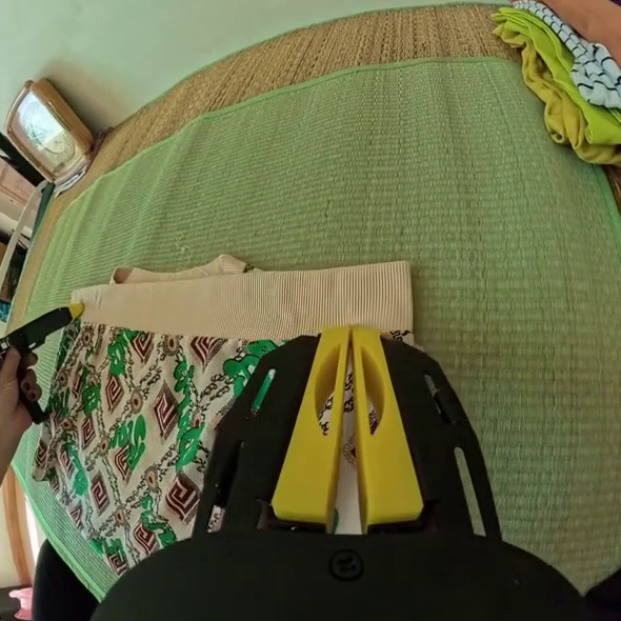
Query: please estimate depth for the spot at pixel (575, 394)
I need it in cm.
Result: roughly 12.1 cm
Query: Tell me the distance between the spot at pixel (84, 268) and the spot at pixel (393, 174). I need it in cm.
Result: roughly 51.3 cm
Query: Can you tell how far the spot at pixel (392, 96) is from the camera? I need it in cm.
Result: roughly 26.4 cm
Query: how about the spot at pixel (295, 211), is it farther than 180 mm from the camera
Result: yes
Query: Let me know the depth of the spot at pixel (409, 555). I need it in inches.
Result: roughly 1.6 in
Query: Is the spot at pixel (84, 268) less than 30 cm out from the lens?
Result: no
